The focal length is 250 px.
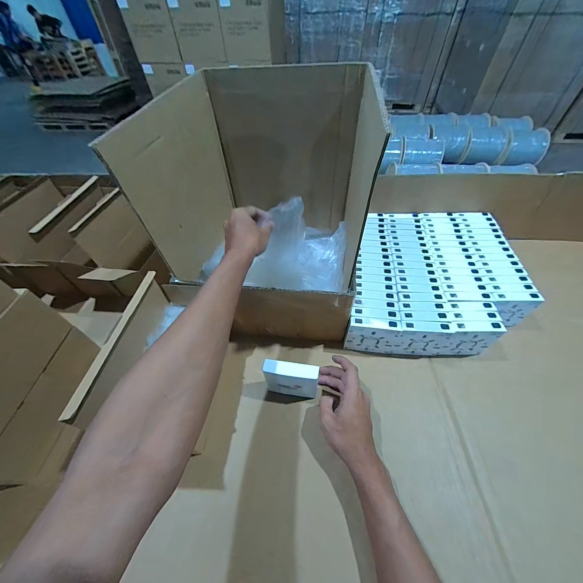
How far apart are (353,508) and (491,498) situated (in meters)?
0.194

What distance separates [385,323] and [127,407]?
1.234ft

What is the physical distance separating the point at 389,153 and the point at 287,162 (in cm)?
200.1

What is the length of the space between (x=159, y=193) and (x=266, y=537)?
49.0cm

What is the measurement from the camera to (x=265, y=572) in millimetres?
307

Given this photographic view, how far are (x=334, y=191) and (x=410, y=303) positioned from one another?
0.305m

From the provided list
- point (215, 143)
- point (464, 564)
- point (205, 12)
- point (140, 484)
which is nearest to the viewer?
point (140, 484)

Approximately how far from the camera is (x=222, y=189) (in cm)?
54.7

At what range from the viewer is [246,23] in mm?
1832

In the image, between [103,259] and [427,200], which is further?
[427,200]

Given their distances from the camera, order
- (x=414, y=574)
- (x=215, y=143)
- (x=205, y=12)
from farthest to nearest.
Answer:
(x=205, y=12) > (x=215, y=143) > (x=414, y=574)

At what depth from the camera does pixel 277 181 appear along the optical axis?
1.805ft

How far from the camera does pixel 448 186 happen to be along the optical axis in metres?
0.589

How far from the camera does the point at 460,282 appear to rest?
1.589 feet

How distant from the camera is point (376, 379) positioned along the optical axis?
0.454 meters

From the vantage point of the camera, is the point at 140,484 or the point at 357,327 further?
the point at 357,327

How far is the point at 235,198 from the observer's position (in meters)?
0.593

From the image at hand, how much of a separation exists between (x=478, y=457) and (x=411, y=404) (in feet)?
0.349

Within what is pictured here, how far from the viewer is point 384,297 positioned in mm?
470

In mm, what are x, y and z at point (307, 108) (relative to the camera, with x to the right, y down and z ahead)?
(30, -339, 462)

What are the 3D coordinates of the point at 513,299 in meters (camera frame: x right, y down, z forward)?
(0.405, 0.014, 0.456)

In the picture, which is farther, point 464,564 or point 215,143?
point 215,143

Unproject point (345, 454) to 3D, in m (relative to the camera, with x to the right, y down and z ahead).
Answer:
(0.072, 0.218, 0.335)
